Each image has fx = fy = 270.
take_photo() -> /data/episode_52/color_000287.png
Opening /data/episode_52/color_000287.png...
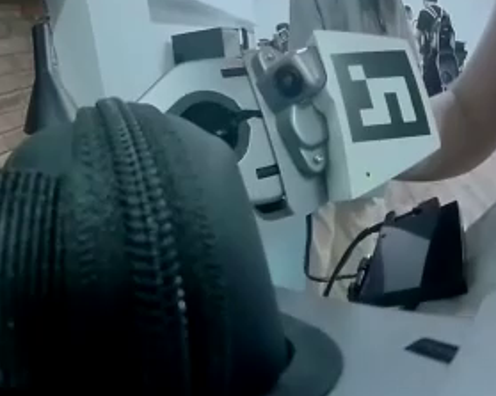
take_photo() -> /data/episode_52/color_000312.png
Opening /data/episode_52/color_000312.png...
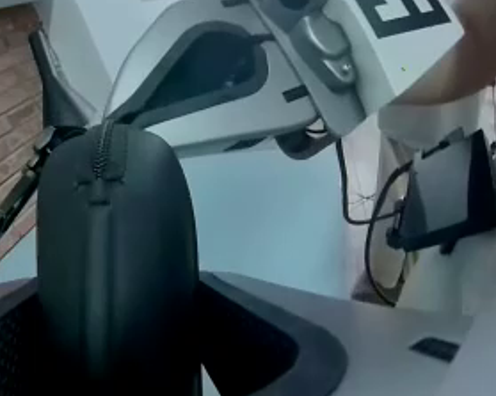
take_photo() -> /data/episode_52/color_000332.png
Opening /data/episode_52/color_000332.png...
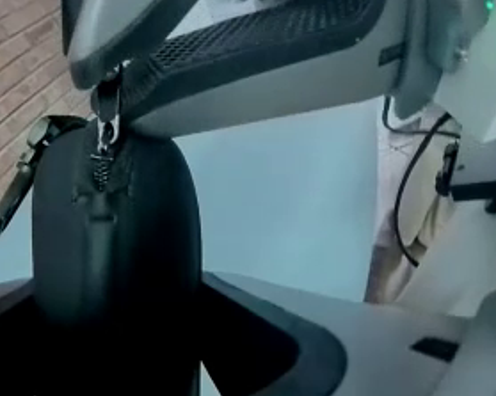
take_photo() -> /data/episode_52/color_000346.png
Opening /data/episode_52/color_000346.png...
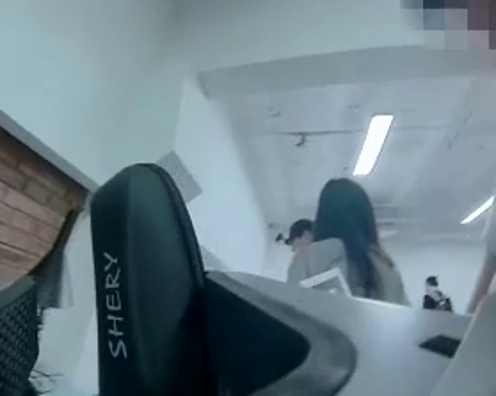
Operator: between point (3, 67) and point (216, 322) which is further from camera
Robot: Point (3, 67).
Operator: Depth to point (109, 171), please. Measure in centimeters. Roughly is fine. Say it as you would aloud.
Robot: Ninety-four centimetres.
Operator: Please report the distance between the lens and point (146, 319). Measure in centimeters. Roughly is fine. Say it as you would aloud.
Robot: Nine centimetres.
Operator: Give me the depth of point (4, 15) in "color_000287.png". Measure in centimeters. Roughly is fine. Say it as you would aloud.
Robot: Forty-four centimetres.
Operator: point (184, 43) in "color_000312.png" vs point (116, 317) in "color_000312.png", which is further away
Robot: Point (184, 43) in "color_000312.png".
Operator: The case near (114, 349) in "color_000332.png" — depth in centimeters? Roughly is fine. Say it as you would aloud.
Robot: Seven centimetres.
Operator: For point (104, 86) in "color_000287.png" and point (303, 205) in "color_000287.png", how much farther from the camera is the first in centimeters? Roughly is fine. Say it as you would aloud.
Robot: Fifty-eight centimetres.
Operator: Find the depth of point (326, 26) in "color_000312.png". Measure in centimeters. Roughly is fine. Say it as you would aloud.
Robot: Twelve centimetres.
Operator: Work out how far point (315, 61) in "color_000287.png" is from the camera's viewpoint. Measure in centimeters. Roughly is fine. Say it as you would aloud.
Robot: Fifteen centimetres.
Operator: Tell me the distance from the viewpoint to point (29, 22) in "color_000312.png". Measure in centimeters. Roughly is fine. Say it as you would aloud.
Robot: Fifty-eight centimetres.
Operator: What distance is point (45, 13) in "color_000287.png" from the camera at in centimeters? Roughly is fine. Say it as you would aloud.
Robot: Fifty-nine centimetres.
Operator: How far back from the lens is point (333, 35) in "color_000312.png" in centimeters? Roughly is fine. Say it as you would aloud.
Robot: Twelve centimetres.
